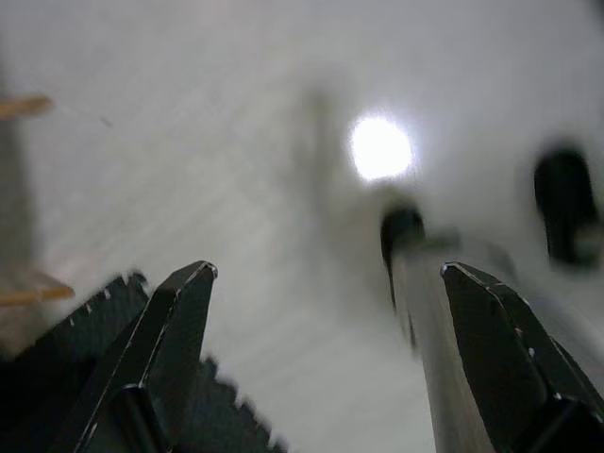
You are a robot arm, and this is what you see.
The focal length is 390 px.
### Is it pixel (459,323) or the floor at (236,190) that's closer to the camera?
pixel (459,323)

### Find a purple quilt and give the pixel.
No purple quilt in view, so I can't say.

